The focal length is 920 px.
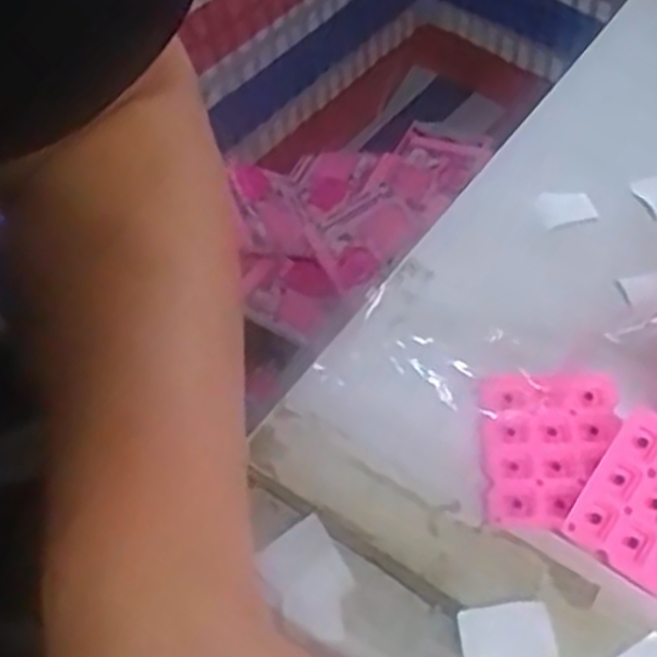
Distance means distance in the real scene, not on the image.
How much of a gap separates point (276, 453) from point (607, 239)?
172 millimetres

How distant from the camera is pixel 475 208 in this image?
40.9 cm

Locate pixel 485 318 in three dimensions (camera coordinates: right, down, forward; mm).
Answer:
(64, -4, 370)

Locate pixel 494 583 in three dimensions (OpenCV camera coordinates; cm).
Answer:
(5.6, 8.6, 31.1)

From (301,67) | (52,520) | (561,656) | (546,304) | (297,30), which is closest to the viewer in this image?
(52,520)

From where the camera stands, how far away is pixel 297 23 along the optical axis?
115.3 cm

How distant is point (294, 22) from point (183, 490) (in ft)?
3.223

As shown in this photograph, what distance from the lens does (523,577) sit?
1.022 ft

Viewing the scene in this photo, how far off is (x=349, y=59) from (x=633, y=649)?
1112 millimetres

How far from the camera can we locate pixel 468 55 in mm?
1351

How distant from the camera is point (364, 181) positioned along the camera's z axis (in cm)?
119.2

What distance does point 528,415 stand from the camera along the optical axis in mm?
337

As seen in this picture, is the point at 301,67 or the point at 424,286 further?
the point at 301,67

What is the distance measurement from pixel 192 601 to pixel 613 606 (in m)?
0.144

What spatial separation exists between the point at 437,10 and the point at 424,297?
107.5cm

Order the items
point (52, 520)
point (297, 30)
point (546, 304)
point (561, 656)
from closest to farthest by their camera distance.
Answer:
1. point (52, 520)
2. point (561, 656)
3. point (546, 304)
4. point (297, 30)

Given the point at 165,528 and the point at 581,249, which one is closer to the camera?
the point at 165,528

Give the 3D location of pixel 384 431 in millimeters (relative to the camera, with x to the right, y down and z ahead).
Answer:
(21, 38, 342)

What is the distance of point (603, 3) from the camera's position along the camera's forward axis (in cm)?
113.6

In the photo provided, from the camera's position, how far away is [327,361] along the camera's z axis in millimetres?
356

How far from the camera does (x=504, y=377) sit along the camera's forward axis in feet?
1.131

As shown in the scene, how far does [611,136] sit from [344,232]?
2.395ft

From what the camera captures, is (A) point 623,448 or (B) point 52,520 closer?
(B) point 52,520
